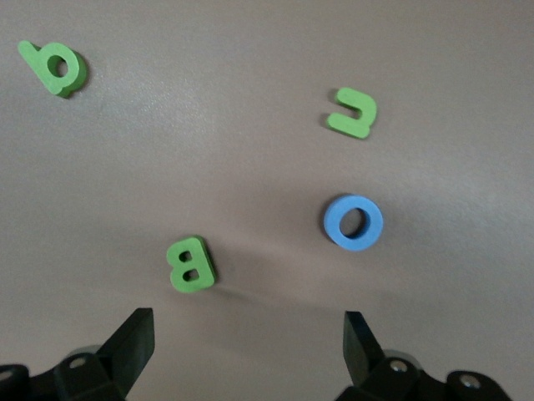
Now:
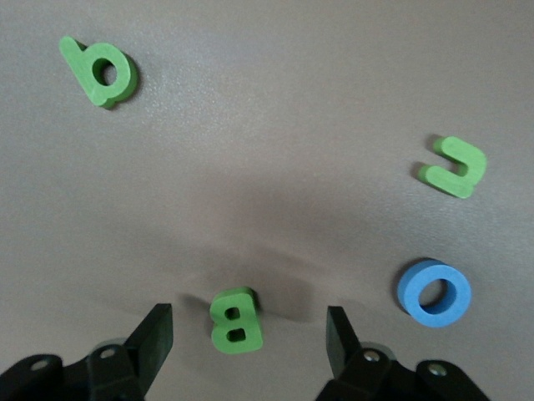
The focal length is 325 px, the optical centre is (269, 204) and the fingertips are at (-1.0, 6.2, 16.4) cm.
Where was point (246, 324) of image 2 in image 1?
[198, 265]
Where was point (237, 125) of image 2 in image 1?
[172, 100]
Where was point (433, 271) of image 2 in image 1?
[348, 203]
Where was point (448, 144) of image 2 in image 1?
[343, 93]
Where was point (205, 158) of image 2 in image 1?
[150, 130]
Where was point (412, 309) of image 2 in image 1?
[336, 237]
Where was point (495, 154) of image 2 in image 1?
[381, 97]
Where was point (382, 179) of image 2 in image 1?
[297, 131]
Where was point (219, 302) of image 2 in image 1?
[172, 248]
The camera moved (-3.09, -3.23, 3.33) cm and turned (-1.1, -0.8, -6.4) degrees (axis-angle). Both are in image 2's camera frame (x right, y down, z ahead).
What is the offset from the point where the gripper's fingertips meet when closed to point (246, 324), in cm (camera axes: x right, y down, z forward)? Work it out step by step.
Match in image 1: (198, 265)
Lens distortion: small
Corrected for the turn = (198, 265) rotated by (1.1, 0.8, 6.4) degrees = (197, 250)
Disparity in y = 250 - 324 = -74 px
Pixels from centre = 250 - 204 = 46 px
Depth = (focal length · move down - pixels from centre · move ahead) / disparity = (325 · (-3.23) - 46 · 3.33) / (-74) = (-1049.75 - 153.18) / (-74) = -1202.93 / (-74) = 16.3 cm
Right of the camera = (x - centre x) · depth / focal length = (246 - 269) · 16.3 / 325 = -1.2 cm
Down from the camera = (y - centre y) · depth / focal length = (324 - 204) · 16.3 / 325 = 6.0 cm
From the fingertips = (right, down, depth) - fingertips = (-1.2, 6.0, 16.3) - (-1.0, 6.2, 16.4) = (-0.2, -0.2, -0.1) cm
Between the fingers? yes
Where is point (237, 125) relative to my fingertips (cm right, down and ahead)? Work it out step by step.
Match in image 1: (172, 100)
Lens distortion: small
Corrected for the turn = (172, 100) rotated by (1.1, 0.8, 6.4) degrees = (189, 84)
Disparity in x = 189 - 237 = -48 px
Pixels from centre = 189 - 269 = -80 px
Depth = (focal length · move right - pixels from centre · move ahead) / disparity = (325 · (-3.09) - (-80) · 3.33) / (-48) = (-1004.25 - (-266.4)) / (-48) = -737.85 / (-48) = 15.4 cm
Right of the camera = (x - centre x) · depth / focal length = (237 - 269) · 15.4 / 325 = -1.5 cm
Down from the camera = (y - centre y) · depth / focal length = (125 - 204) · 15.4 / 325 = -3.7 cm
From the fingertips = (right, down, depth) - fingertips = (-1.5, -3.7, 15.4) - (-1.0, 6.2, 16.4) = (-0.5, -9.9, -1.0) cm
Between the fingers? no
